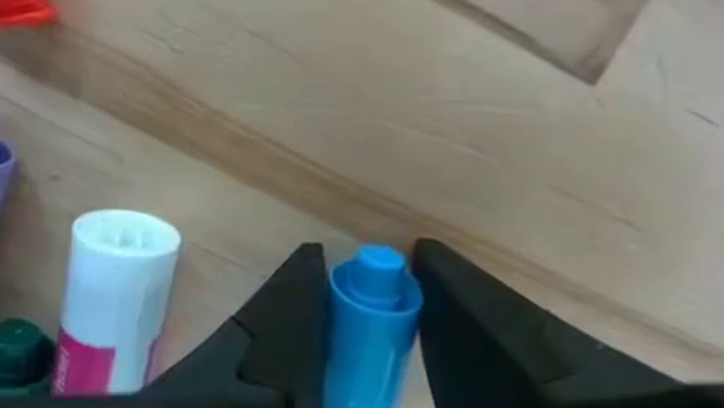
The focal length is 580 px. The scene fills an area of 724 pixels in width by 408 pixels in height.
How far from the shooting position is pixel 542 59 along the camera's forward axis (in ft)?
0.326

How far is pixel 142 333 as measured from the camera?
10.1 centimetres

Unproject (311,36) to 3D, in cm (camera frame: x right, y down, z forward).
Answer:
(-0.9, -2.8, 9.7)

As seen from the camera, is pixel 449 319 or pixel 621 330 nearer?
pixel 449 319

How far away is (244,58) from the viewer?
0.098 meters

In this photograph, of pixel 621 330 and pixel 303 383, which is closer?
pixel 303 383

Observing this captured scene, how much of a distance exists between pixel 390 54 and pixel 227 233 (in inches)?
1.74

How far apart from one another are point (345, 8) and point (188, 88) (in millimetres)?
31

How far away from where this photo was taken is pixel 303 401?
6.7cm

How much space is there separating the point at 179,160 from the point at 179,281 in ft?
0.080

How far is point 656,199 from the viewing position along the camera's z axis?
4.23 inches

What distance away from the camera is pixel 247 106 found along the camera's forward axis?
0.331ft

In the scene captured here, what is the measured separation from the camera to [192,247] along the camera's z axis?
10.9cm

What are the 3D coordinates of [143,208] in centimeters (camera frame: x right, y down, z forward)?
(-4.1, 0.1, 10.7)

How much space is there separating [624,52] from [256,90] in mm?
63

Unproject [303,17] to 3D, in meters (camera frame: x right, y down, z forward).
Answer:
(-0.010, -0.032, 0.096)

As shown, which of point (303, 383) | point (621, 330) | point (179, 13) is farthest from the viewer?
point (621, 330)

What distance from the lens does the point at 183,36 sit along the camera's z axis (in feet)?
0.318

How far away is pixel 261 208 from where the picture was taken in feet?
0.351

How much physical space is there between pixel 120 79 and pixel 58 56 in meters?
0.012

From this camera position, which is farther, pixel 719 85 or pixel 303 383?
pixel 719 85

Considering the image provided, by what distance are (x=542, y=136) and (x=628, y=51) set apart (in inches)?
0.77

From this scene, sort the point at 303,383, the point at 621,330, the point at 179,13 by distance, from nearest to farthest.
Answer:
the point at 303,383 → the point at 179,13 → the point at 621,330
